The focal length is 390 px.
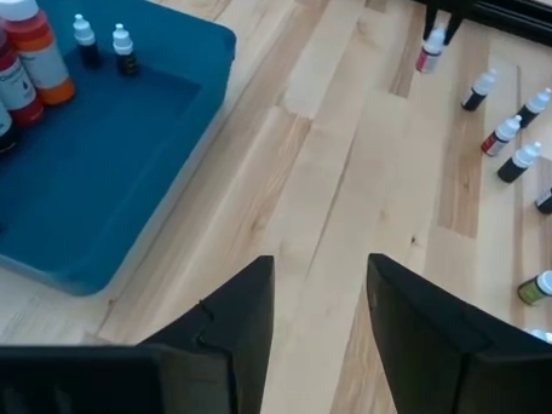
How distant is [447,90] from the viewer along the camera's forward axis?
1.490ft

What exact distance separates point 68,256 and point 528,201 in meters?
0.41

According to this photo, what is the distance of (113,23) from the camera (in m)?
0.38

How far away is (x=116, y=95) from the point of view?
0.38 m

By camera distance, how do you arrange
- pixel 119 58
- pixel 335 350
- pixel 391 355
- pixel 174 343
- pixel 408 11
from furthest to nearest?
pixel 408 11 → pixel 119 58 → pixel 335 350 → pixel 391 355 → pixel 174 343

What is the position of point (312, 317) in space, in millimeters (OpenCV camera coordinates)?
(28, 82, 290)

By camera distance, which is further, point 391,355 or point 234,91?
point 234,91

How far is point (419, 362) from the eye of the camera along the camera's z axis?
0.07 m

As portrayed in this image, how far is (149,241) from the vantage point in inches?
12.05

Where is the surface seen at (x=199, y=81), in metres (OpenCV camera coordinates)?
(-0.078, -0.128, 0.402)

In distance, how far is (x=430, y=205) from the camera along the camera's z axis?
1.180 ft

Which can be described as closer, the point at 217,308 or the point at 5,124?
the point at 217,308

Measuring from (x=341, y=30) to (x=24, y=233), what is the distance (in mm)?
410

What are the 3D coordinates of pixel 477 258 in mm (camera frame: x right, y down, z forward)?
(176, 45, 335)

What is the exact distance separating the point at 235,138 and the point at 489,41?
39.8 centimetres

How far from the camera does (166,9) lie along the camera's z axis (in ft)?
1.15

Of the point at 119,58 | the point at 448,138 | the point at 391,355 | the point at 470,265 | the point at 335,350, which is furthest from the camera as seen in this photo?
the point at 448,138

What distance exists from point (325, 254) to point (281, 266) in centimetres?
3.8

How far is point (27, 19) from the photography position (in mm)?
298

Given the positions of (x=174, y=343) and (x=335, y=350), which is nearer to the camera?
(x=174, y=343)

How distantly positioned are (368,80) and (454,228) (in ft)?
0.65

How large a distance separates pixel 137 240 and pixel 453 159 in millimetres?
312

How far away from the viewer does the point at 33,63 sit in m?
0.32
